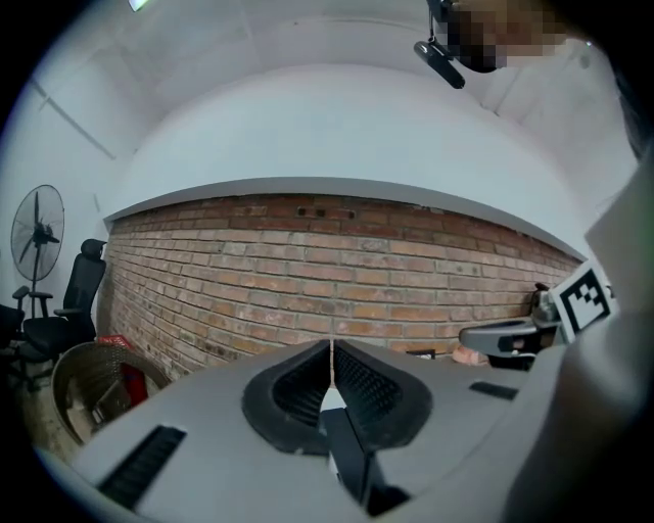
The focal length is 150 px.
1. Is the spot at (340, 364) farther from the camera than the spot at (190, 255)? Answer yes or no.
no
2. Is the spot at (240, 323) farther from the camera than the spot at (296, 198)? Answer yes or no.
no
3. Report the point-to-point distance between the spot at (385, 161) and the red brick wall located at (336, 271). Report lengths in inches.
approx. 16.5 in
